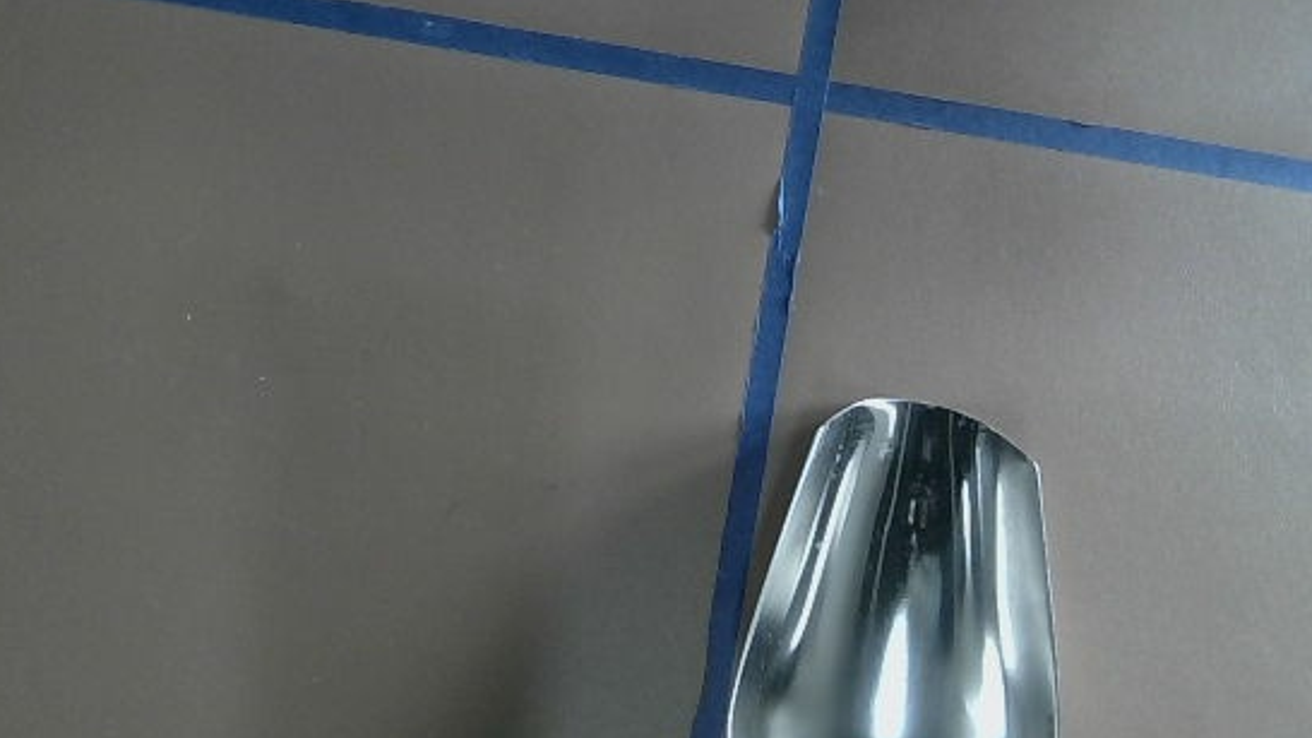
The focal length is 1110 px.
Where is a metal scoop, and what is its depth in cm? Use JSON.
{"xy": [899, 657], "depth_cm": 34.1}
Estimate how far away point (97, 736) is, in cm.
35.5
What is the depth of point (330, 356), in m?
0.354
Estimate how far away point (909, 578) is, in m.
0.344
